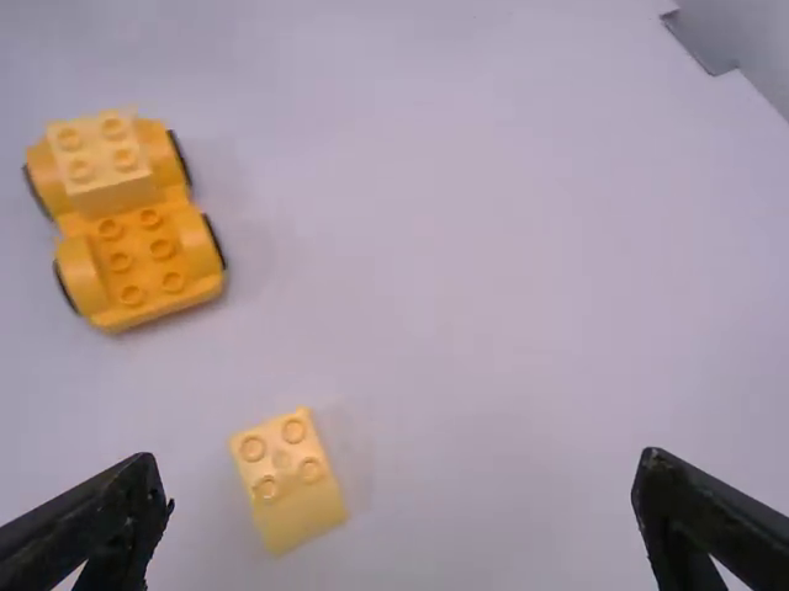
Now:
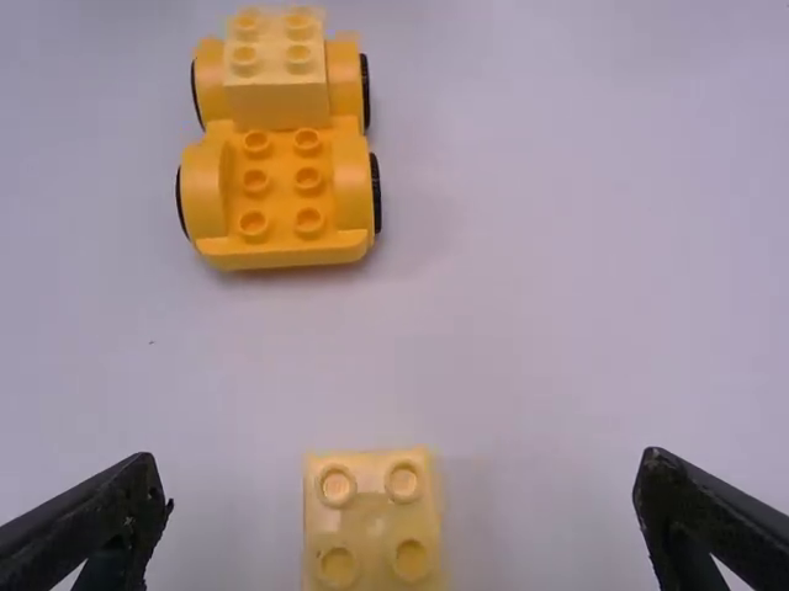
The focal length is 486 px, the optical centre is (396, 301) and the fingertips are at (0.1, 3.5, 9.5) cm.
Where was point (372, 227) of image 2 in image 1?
[221, 268]
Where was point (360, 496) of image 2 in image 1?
[269, 448]
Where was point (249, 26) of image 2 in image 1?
[73, 139]
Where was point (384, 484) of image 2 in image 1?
[282, 436]
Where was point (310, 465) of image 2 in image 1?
[232, 442]
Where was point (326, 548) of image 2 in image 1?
[256, 482]
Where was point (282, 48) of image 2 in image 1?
[108, 154]
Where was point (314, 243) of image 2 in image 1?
[182, 294]
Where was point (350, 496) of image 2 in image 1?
[263, 450]
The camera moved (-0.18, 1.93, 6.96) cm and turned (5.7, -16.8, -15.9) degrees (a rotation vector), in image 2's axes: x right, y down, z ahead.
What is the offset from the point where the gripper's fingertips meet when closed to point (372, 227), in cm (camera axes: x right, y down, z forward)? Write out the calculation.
Same point in image 1: (221, 268)
Lens distortion: small
With the camera's turn undone = (221, 268) rotated by (-5.7, 16.8, 15.9) degrees = (377, 292)
Disparity in y = 292 − 227 = 65 px
Pixels from centre = 292 − 301 = -9 px
Depth = (focal length × move down − pixels from centre × move ahead) ÷ disparity = (486 × 1.93 − (-9) × 6.96) ÷ 65 = (937.98 − (-62.64)) ÷ 65 = 1000.62 ÷ 65 = 15.4 cm
Right of the camera = (x − centre x) × depth ÷ focal length = (372 − 396) × 15.4 ÷ 486 = -0.8 cm
Down from the camera = (y − centre y) × depth ÷ focal length = (227 − 301) × 15.4 ÷ 486 = -2.3 cm
Offset = (right, down, depth) − fingertips = (-0.8, -2.3, 15.4) − (0.1, 3.5, 9.5) = (-0.9, -5.8, 5.9) cm
Between the fingers? no
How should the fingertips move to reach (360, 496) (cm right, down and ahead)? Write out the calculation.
Same point in image 1: (269, 448)
Lens distortion: small
With the camera's turn undone = (269, 448) rotated by (-5.7, 16.8, 15.9) degrees = (370, 473)
Disparity in y = 473 − 496 = -23 px
Pixels from centre = 473 − 301 = 172 px
Depth = (focal length × move down − pixels from centre × move ahead) ÷ disparity = (486 × 1.93 − 172 × 6.96) ÷ (-23) = (937.98 − 1197.12) ÷ (-23) = -259.14 ÷ (-23) = 11.3 cm
Right of the camera = (x − centre x) × depth ÷ focal length = (360 − 396) × 11.3 ÷ 486 = -0.8 cm
Down from the camera = (y − centre y) × depth ÷ focal length = (496 − 301) × 11.3 ÷ 486 = 4.5 cm
Offset = (right, down, depth) − fingertips = (-0.8, 4.5, 11.3) − (0.1, 3.5, 9.5) = (-0.9, 1.0, 1.8) cm
Between the fingers? no
